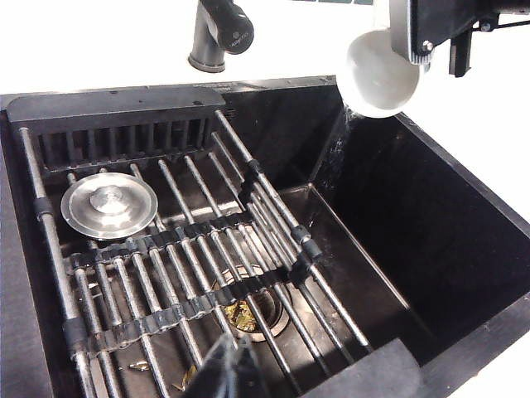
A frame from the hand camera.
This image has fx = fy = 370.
The black roll-up rack at pixel x=191, y=265 sits eleven inches from the gripper's fingertips.
